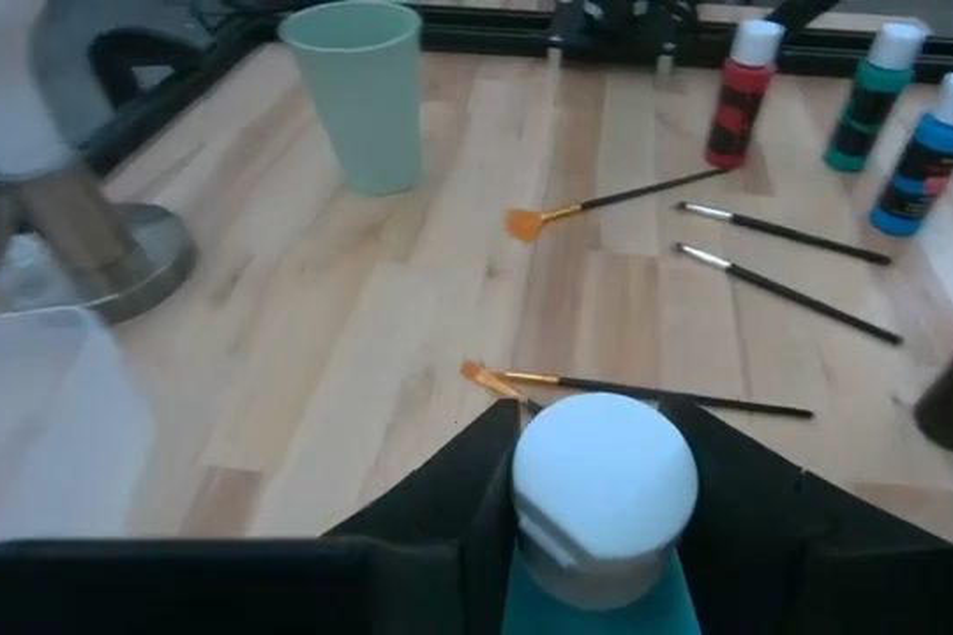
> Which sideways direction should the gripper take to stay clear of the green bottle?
left
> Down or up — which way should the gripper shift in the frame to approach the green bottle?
up
